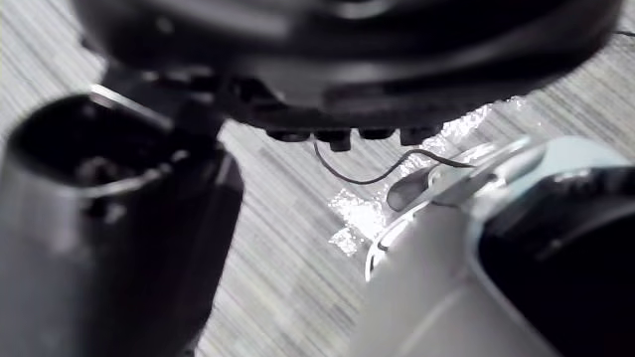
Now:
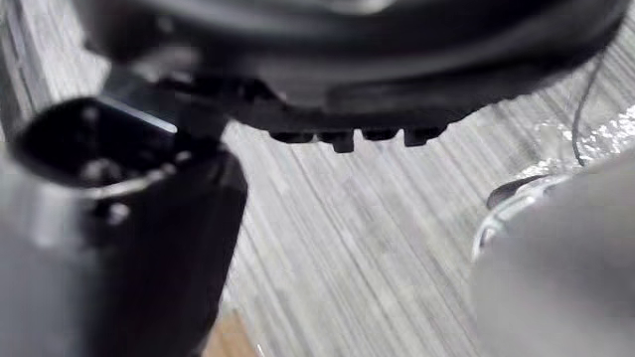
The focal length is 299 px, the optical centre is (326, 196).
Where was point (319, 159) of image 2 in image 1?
hidden
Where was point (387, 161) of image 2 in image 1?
hidden
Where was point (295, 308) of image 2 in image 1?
out of view
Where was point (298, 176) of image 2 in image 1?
hidden
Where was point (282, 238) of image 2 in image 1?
hidden
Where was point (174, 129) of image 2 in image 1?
moved
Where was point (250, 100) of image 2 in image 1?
on the gripper
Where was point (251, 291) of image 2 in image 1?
out of view
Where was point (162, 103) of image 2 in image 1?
on the gripper
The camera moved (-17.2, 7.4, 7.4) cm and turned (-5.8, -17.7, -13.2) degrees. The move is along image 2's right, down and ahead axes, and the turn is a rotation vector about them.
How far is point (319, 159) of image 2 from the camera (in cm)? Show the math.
Same point in image 1: hidden, so can't triangulate
Estimated depth ≈ 78.9 cm
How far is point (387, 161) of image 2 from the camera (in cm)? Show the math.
Same point in image 1: hidden, so can't triangulate
Estimated depth ≈ 69.5 cm
